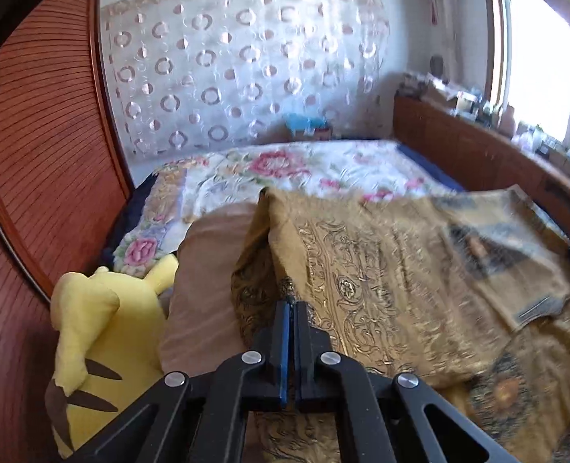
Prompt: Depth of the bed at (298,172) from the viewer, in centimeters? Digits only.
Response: 102.0

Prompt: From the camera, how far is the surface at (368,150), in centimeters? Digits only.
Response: 123.7

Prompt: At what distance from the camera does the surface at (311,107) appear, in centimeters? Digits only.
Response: 179.1

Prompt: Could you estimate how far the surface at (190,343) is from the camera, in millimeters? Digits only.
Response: 167

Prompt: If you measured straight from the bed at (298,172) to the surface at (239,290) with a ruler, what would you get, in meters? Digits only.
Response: 0.896

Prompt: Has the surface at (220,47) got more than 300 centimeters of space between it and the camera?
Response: no

